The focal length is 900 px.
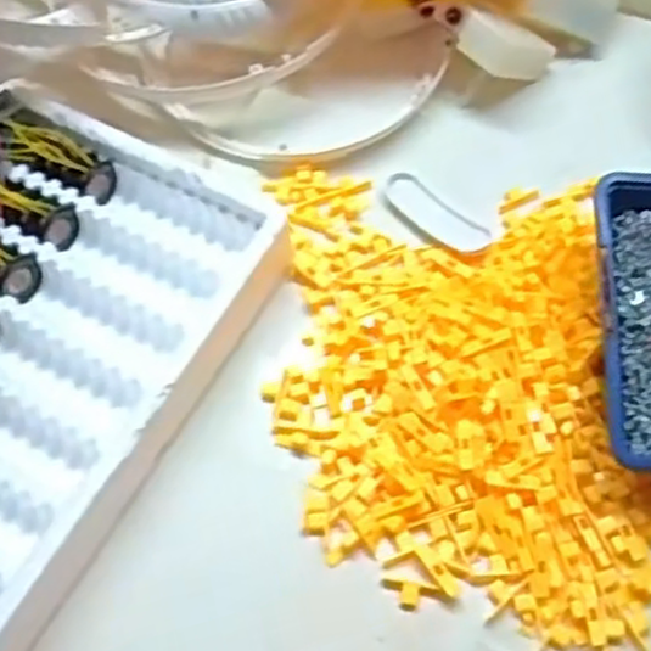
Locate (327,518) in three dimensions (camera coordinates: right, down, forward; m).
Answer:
(0.002, 0.087, 0.410)

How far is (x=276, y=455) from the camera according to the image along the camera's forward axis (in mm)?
429

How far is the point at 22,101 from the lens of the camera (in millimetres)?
488

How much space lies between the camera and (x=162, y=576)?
0.41 meters

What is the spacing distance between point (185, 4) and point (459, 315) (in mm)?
229

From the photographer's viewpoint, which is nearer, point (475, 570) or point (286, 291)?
point (475, 570)

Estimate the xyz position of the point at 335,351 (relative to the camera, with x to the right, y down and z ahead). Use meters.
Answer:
(0.005, 0.012, 0.447)

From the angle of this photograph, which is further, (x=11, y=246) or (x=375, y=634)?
(x=11, y=246)

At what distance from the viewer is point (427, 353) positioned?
1.433ft

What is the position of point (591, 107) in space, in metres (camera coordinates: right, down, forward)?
(0.149, -0.122, 0.489)

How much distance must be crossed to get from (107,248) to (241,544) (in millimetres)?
172

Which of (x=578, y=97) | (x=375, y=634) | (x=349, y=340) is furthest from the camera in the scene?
(x=578, y=97)

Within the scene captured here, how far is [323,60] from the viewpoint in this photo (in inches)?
20.84

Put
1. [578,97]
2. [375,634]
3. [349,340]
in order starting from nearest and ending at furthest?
[375,634]
[349,340]
[578,97]

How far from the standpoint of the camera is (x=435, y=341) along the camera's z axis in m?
0.44

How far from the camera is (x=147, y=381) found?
42.2cm

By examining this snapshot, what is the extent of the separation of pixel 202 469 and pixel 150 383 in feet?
0.15

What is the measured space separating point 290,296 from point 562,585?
0.19 metres

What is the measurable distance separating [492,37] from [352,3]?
94 mm

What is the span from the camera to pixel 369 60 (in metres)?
0.53

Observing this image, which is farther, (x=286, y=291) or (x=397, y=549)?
(x=286, y=291)

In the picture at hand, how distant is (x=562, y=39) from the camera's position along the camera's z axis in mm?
524

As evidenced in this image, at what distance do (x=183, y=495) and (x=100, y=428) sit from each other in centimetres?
4.8
